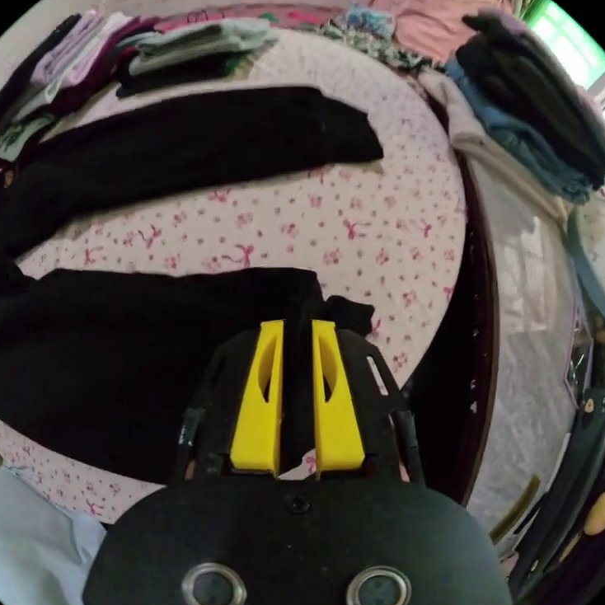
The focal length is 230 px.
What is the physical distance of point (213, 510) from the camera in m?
0.037

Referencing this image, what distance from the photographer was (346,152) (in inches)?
9.87

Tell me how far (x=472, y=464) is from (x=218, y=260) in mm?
366

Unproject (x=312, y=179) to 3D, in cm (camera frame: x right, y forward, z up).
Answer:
(1.3, 25.3, 14.6)

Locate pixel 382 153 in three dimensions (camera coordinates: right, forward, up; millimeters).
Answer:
(104, 262, 197)

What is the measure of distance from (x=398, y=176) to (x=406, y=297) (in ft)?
0.554

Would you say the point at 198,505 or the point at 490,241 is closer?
the point at 198,505

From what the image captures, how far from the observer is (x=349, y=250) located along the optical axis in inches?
9.25

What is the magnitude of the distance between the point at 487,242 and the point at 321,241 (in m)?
0.221

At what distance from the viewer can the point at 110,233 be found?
0.705 ft

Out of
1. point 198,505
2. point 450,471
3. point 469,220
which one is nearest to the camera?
point 198,505

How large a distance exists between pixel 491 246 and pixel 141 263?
0.416 m

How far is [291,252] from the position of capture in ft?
0.748

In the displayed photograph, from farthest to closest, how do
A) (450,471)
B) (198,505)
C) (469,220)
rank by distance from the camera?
(469,220) > (450,471) > (198,505)

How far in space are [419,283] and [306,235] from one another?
134 millimetres

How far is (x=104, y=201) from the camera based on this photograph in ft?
0.691

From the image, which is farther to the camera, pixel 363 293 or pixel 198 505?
pixel 363 293

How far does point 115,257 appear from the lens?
0.209 m

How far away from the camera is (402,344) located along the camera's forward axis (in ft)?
0.714

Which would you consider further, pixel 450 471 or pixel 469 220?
pixel 469 220

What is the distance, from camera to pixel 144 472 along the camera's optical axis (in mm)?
158

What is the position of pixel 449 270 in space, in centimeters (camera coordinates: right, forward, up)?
(17.6, 24.5, 4.1)

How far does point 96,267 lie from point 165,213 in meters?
0.106
